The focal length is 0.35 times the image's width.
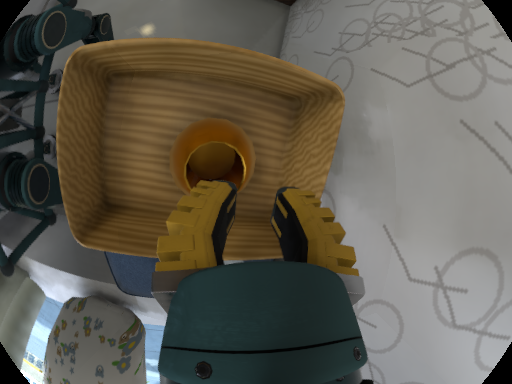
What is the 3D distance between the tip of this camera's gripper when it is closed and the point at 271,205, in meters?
0.169

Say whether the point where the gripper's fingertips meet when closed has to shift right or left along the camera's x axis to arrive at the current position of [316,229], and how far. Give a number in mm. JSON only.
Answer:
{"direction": "right", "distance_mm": 31}

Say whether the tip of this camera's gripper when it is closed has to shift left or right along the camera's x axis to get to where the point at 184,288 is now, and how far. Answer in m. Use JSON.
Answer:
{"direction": "left", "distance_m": 0.020}

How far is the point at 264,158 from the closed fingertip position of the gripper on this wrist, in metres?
0.148

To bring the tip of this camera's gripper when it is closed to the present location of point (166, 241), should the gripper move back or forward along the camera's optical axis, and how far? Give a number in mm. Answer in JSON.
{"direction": "back", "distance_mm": 53}

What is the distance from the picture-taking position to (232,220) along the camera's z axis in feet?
0.394

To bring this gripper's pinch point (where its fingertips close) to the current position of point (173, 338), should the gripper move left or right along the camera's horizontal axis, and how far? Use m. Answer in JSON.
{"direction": "left", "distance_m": 0.020}

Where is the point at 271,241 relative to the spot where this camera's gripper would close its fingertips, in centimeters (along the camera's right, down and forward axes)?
(2.2, 5.5, 12.2)

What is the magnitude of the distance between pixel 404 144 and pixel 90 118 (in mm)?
372

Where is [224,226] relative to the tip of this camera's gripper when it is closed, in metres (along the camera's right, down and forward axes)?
(-0.017, 0.006, -0.022)

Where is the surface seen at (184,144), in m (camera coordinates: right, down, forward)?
(-0.067, -0.045, 0.155)

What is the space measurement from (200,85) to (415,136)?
0.865 feet

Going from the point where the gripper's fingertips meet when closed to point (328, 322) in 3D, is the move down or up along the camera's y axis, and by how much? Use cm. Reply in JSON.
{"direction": "down", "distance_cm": 1.7}

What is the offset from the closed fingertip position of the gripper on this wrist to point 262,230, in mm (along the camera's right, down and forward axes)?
(10, 43, 140)

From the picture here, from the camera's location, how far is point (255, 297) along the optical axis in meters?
0.035

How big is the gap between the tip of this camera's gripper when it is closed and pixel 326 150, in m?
0.123

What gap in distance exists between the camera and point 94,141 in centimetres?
15.4

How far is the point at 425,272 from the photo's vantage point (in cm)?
11.2

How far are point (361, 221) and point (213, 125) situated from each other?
21.9 centimetres

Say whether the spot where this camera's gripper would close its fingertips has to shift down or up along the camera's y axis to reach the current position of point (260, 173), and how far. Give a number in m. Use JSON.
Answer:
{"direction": "up", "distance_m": 0.040}
